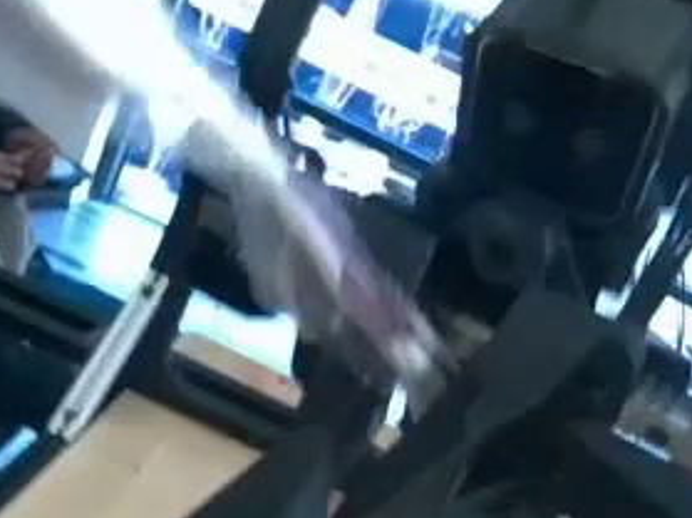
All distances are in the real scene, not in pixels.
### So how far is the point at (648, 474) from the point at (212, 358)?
28.2 in

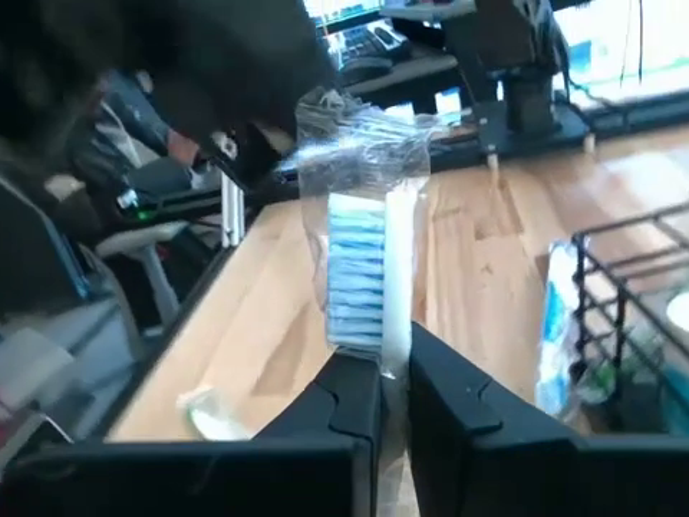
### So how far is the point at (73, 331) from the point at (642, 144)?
95.2 in

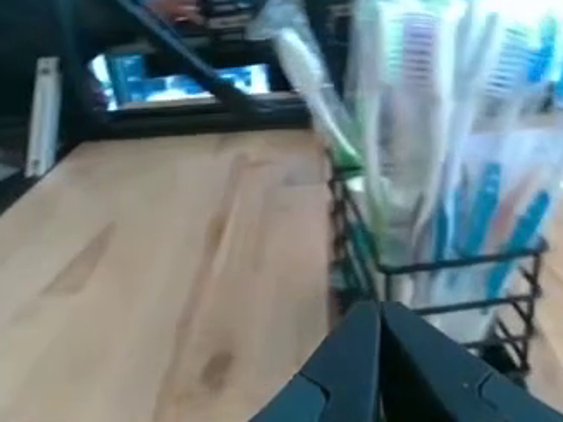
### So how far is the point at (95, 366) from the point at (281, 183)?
10.7 in

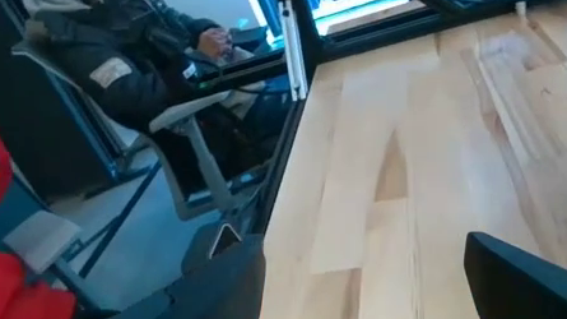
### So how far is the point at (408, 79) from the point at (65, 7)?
41.5 in

